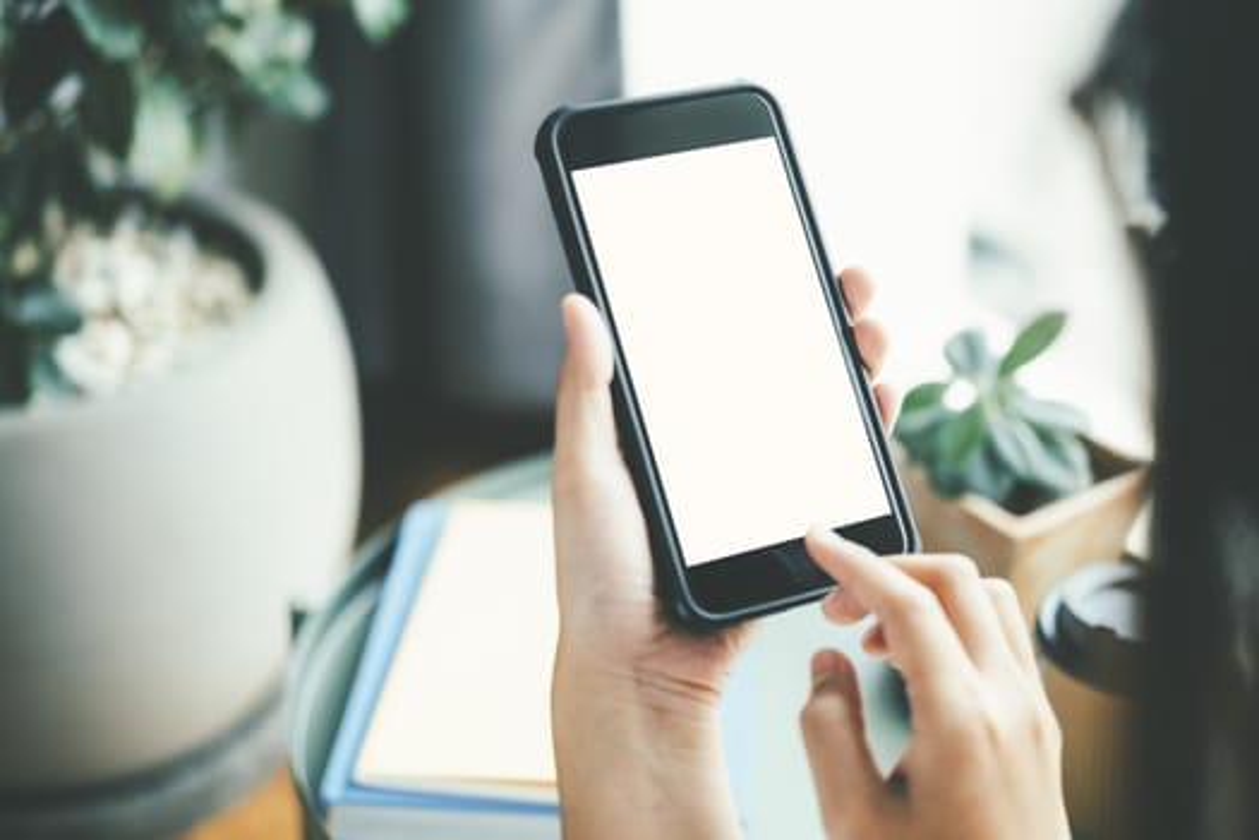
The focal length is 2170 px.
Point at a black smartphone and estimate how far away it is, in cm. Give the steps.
Pixel: (723, 344)
Edge pixels: (646, 99), (799, 603)
Size in pixels = sqrt((799 - 646)**2 + (603 - 99)**2) = 527 px
Actual size ~ 15.4 cm
Distance from the camera = focal length * actual size / size in pixels = 2170 * 15.4 / 527 = 63.4 cm
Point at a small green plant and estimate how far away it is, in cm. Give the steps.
Pixel: (996, 426)
Edge pixels: (946, 358), (1070, 493)
Size in pixels = sqrt((1070 - 946)**2 + (493 - 358)**2) = 183 px
Actual size ~ 6.2 cm
Distance from the camera = focal length * actual size / size in pixels = 2170 * 6.2 / 183 = 73.5 cm
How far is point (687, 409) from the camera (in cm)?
62.7
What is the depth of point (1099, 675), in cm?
65.1
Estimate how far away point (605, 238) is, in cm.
62.6
